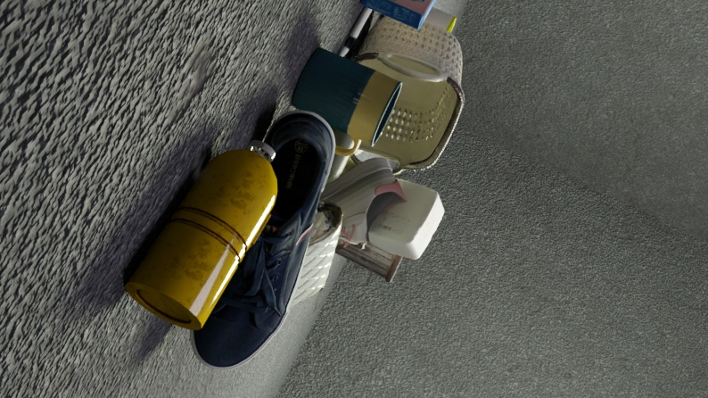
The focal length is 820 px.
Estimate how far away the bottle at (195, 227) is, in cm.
69.5
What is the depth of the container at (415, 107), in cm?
125.4
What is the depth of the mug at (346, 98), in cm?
96.6
